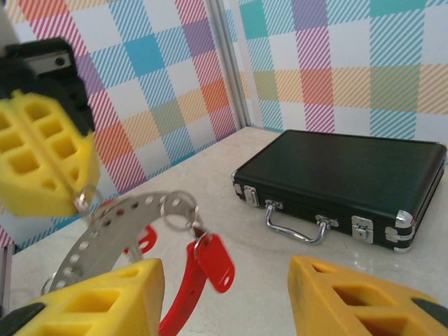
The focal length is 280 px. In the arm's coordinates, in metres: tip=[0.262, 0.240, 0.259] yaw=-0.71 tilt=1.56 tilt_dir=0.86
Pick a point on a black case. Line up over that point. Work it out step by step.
Black case: pixel (369, 185)
Going straight down, the gripper lands: below the image
Error right in the image: about 0.171 m
Error up in the image: about 0.270 m
Image right, in the arm's axes = (cos(yaw), sin(yaw)) = (cos(-0.71), sin(-0.71)) = (0.758, -0.652)
Image up, in the arm's axes = (-sin(yaw), cos(yaw)) = (0.652, 0.758)
Move = error right * image right + error up * image up = 0.171 * (0.758, -0.652) + 0.270 * (0.652, 0.758) = (0.306, 0.093) m
Goal = tip + move = (0.262, 0.240) + (0.306, 0.093) = (0.568, 0.333) m
Distance to move = sqrt(0.306^2 + 0.093^2) = 0.320 m
Lined up to begin with (within 0.02 m)? 0.320 >= 0.02, so no
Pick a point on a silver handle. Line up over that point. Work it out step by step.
Silver handle: pixel (271, 208)
Going straight down, the gripper lands: below the image
Error right in the image: about 0.031 m
Error up in the image: about 0.318 m
Image right, in the arm's axes = (cos(yaw), sin(yaw)) = (cos(-0.71), sin(-0.71)) = (0.758, -0.652)
Image up, in the arm's axes = (-sin(yaw), cos(yaw)) = (0.652, 0.758)
Move = error right * image right + error up * image up = 0.031 * (0.758, -0.652) + 0.318 * (0.652, 0.758) = (0.231, 0.221) m
Goal = tip + move = (0.262, 0.240) + (0.231, 0.221) = (0.493, 0.461) m
Distance to move = sqrt(0.231^2 + 0.221^2) = 0.320 m
Lined up to begin with (within 0.02 m)? 0.320 >= 0.02, so no
